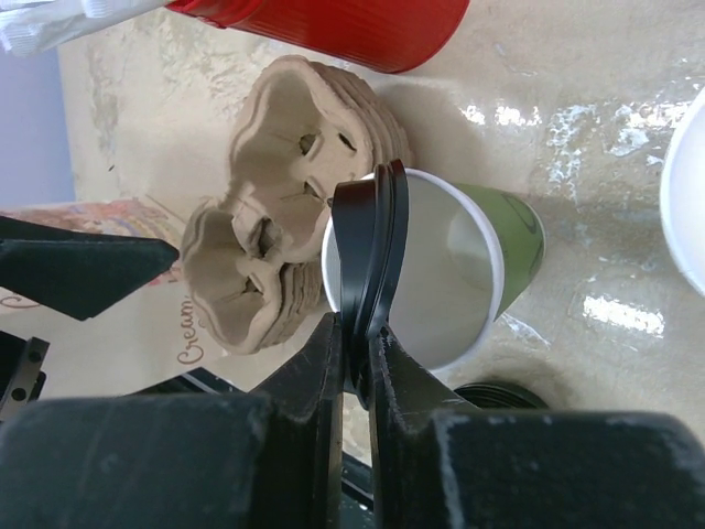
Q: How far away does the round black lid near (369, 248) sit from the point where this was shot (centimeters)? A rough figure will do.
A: 13
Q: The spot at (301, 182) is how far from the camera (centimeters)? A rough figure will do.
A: 30
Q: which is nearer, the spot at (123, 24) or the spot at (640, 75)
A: spot at (640, 75)
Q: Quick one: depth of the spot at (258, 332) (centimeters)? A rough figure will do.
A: 31
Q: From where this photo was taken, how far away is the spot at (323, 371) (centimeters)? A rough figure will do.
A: 9
